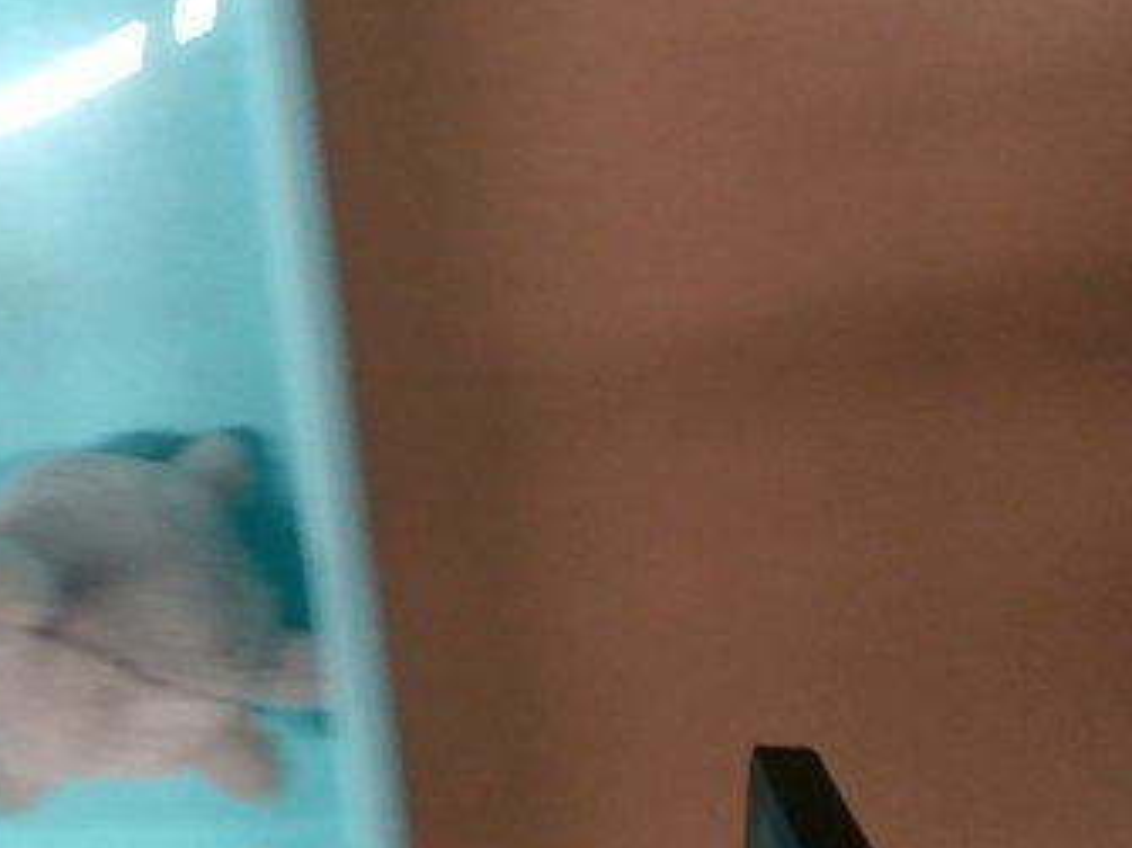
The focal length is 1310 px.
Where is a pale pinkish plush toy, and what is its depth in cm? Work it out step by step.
Pixel: (119, 623)
Edge pixels: (53, 456), (171, 776)
Apparent span = √((171 - 53)² + (776 - 456)²) = 341 px
Physical span ≈ 9.3 cm
Distance from the camera = focal length · physical span / apparent span = 1310 · 9.3 / 341 = 35.7 cm
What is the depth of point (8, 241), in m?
0.380
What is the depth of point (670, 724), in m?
0.404
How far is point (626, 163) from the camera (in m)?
0.367
